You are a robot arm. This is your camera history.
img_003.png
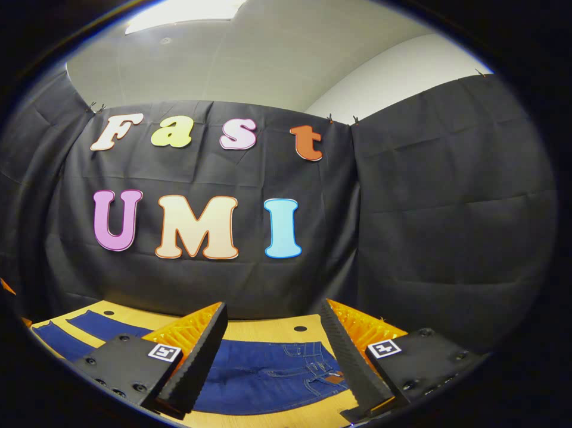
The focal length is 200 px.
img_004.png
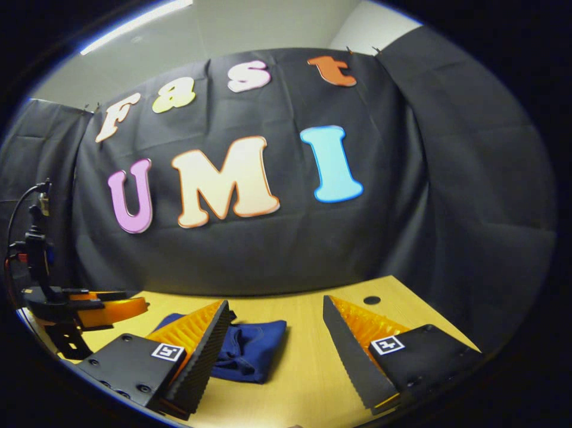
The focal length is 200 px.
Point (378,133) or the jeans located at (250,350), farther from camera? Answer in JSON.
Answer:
{"value": "point (378,133)"}
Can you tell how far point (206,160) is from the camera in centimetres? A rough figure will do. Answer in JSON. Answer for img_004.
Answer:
{"value_cm": 62}
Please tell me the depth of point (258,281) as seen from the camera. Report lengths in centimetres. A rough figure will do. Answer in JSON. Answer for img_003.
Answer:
{"value_cm": 74}
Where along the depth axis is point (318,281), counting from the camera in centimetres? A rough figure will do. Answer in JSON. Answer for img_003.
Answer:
{"value_cm": 86}
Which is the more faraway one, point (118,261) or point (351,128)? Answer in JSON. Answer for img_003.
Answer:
{"value": "point (351,128)"}
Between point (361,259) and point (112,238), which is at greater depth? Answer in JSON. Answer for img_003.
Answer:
{"value": "point (361,259)"}
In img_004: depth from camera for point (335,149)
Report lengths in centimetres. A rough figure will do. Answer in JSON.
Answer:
{"value_cm": 63}
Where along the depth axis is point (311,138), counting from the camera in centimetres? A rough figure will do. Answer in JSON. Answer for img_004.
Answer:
{"value_cm": 63}
